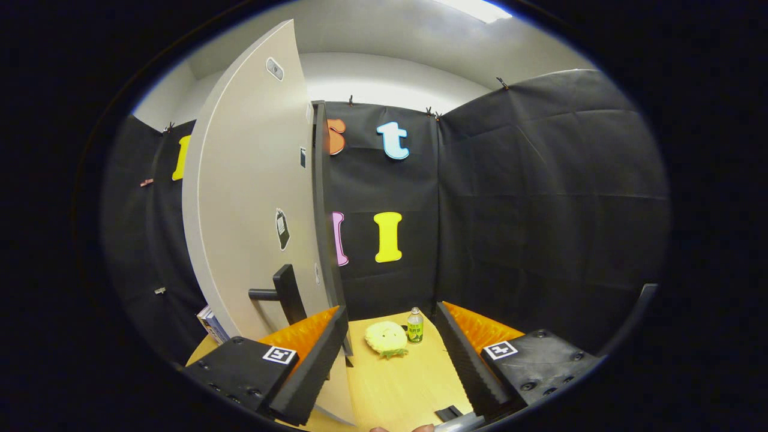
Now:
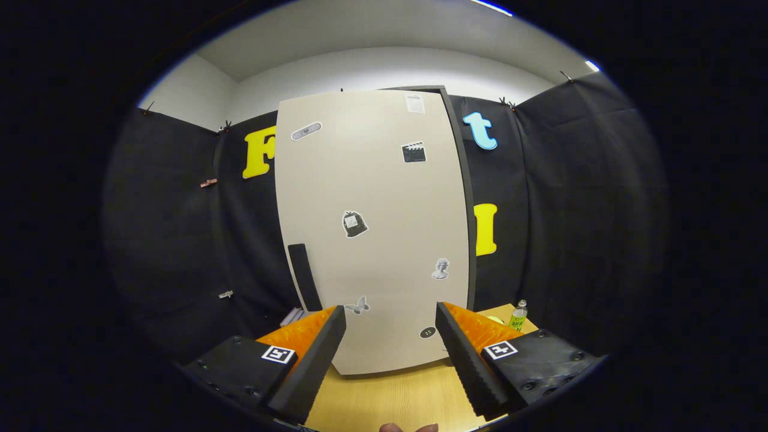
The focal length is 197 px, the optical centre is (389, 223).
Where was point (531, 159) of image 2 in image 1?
[446, 169]
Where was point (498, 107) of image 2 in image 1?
[421, 116]
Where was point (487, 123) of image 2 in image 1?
[402, 133]
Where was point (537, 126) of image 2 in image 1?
[456, 136]
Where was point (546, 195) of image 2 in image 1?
[457, 205]
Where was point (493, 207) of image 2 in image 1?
[397, 216]
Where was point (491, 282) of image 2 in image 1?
[399, 291]
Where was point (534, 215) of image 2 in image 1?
[443, 225]
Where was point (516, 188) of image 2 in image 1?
[425, 197]
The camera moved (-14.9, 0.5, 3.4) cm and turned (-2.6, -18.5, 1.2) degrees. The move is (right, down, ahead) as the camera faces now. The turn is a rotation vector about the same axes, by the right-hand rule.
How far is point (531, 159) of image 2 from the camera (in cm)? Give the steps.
Match in image 1: (446, 169)
Lens distortion: too large to triangulate
Depth: about 71.0 cm
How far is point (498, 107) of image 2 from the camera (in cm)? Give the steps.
Match in image 1: (421, 116)
Lens distortion: too large to triangulate
Depth: about 74.3 cm
